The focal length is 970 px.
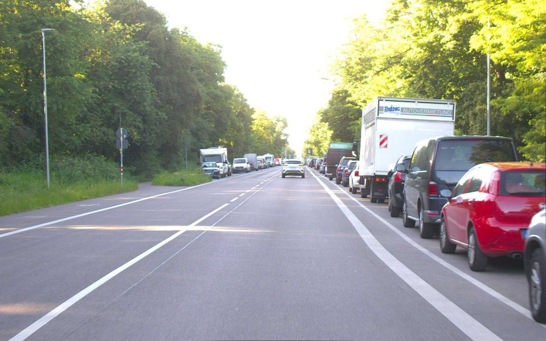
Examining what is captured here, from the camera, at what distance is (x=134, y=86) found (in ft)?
245

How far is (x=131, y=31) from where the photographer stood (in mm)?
68753

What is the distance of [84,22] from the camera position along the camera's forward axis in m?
58.4

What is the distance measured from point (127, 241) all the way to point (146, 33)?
203 ft

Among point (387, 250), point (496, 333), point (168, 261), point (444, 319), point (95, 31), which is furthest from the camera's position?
point (95, 31)

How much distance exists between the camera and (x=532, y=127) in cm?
4350

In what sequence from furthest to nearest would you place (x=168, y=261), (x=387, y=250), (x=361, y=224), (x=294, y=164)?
(x=294, y=164) → (x=361, y=224) → (x=387, y=250) → (x=168, y=261)

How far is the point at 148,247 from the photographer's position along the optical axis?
16623 millimetres

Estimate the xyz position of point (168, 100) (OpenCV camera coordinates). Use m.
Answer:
(-8.16, -5.29, 77.50)

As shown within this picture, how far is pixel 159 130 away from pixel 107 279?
64.0 meters

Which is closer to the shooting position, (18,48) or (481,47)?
(481,47)

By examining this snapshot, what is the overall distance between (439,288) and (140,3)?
70.6 metres

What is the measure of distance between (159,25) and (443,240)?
204ft

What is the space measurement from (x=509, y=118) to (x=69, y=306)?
36392 mm

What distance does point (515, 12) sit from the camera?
42.0 metres

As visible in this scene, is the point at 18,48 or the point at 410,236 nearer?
the point at 410,236

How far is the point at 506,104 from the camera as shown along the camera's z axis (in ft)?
138

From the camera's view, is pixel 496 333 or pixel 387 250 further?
pixel 387 250

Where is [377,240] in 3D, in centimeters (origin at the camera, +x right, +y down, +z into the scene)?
(202, 138, 1851)

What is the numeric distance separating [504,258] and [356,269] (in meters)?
2.07

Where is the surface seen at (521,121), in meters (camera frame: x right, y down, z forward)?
(11.23, -2.04, 43.73)

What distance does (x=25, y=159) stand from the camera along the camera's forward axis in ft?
189

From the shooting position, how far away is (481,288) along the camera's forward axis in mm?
11623
